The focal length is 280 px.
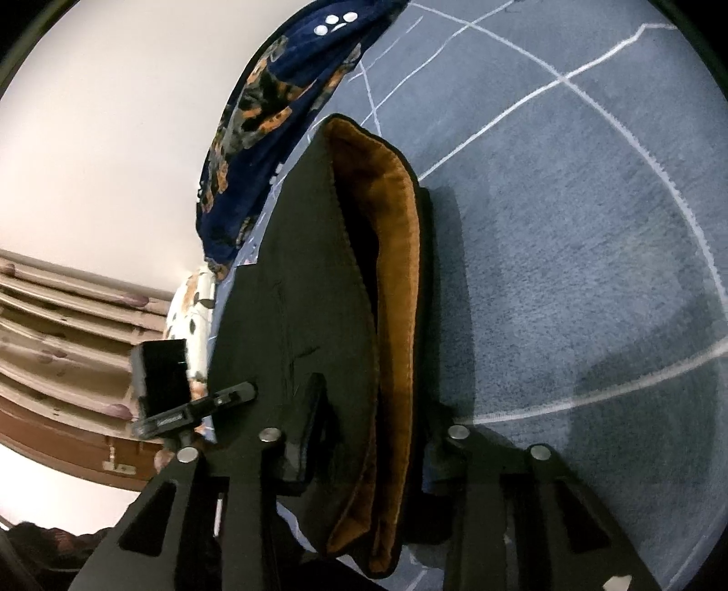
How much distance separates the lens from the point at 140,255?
87.0 cm

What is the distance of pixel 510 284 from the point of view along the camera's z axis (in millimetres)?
91

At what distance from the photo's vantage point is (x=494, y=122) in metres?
0.104

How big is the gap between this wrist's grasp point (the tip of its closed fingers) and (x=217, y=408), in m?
0.187

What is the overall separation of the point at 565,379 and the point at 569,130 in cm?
9.5

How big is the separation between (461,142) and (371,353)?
0.388 feet

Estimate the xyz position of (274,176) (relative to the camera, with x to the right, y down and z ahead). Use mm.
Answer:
(-157, -238, 444)

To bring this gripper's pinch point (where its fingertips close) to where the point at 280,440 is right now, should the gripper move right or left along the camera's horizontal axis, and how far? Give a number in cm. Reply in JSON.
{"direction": "left", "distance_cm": 2.3}

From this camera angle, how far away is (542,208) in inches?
3.25

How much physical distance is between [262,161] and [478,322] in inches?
18.09

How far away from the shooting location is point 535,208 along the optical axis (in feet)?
0.278

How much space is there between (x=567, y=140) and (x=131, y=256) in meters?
1.314

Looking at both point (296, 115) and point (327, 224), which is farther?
point (296, 115)

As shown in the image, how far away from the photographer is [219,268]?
703 mm

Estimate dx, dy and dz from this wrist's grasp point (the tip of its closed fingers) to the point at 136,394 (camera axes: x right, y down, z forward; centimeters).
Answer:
(-25.5, 5.8, 9.9)

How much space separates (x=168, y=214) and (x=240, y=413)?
81.1 cm

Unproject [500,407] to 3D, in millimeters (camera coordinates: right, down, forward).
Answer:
(47, 34, 84)

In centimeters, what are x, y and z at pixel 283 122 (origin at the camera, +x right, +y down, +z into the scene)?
(-12.4, -29.2, 35.4)

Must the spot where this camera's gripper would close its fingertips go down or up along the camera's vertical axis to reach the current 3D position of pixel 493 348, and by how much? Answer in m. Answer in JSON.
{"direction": "up", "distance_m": 0.023}

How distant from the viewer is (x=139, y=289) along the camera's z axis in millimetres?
1063

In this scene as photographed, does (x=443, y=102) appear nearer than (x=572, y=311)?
No

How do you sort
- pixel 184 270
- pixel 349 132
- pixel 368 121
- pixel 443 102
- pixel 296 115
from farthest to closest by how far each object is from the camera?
pixel 184 270 > pixel 296 115 > pixel 368 121 > pixel 443 102 > pixel 349 132

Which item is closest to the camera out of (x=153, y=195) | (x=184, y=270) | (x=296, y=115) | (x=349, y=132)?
(x=349, y=132)

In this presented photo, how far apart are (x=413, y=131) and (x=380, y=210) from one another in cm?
9.7

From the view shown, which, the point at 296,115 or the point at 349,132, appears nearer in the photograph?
the point at 349,132

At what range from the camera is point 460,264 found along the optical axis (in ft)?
0.367

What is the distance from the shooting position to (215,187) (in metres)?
0.492
